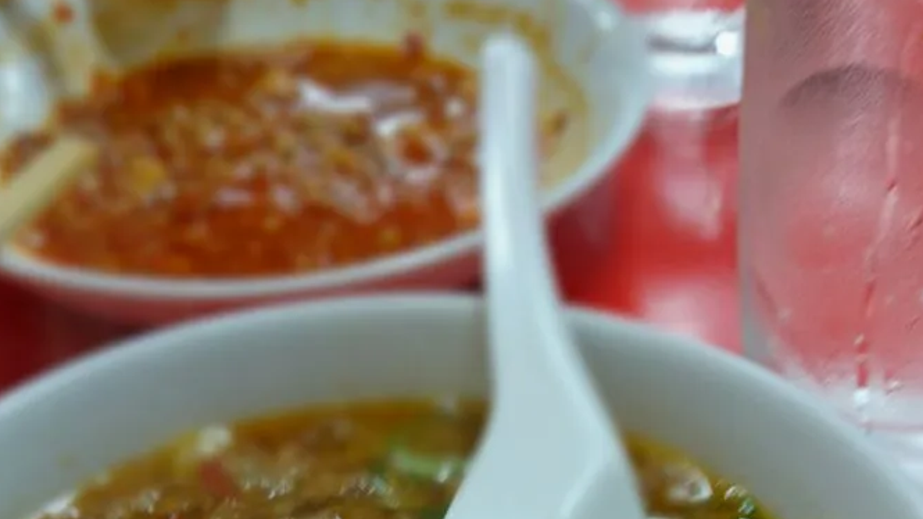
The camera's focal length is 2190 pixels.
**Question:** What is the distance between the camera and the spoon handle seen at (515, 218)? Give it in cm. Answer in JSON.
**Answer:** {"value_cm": 44.2}

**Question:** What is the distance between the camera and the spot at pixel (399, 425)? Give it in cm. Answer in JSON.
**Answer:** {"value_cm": 42.6}

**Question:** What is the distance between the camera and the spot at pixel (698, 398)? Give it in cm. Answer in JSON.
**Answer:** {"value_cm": 39.3}

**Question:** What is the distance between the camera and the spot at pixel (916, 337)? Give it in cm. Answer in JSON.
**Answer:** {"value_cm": 40.9}

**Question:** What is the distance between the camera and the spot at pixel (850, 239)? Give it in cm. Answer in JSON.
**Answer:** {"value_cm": 40.6}

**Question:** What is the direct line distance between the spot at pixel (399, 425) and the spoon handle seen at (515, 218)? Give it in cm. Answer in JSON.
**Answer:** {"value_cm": 5.1}

